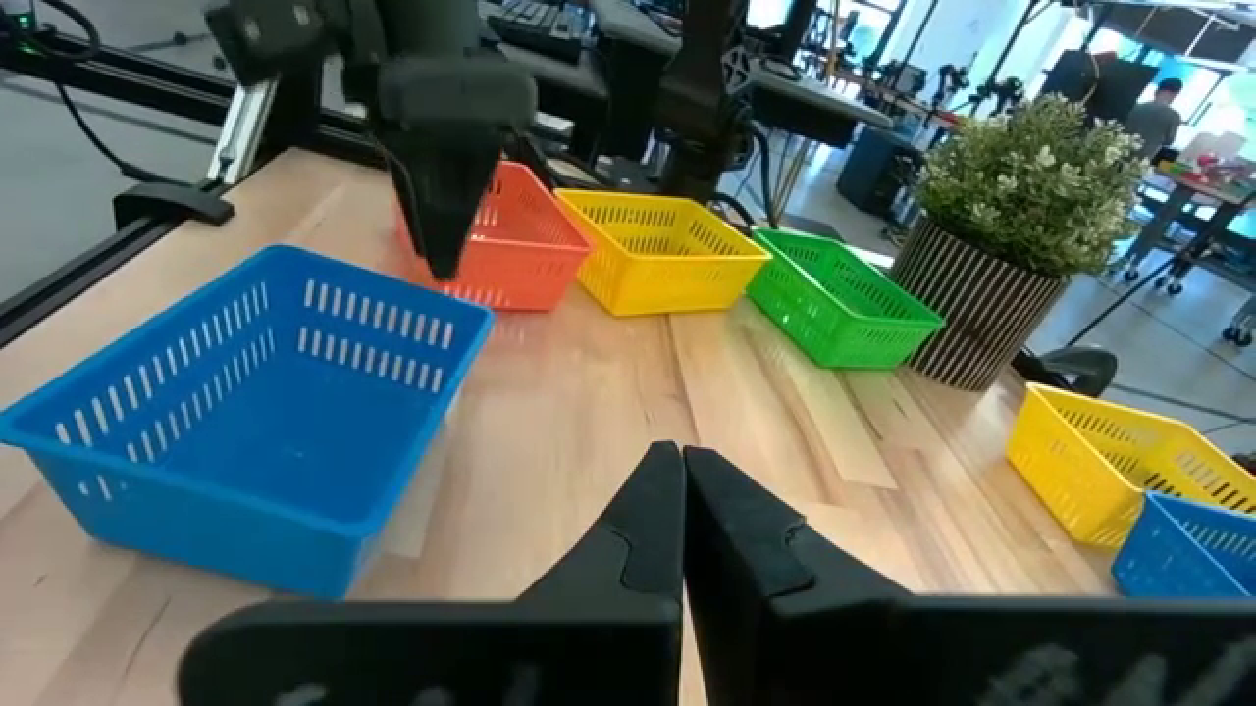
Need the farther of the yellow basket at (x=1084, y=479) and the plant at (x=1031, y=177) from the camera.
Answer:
the plant
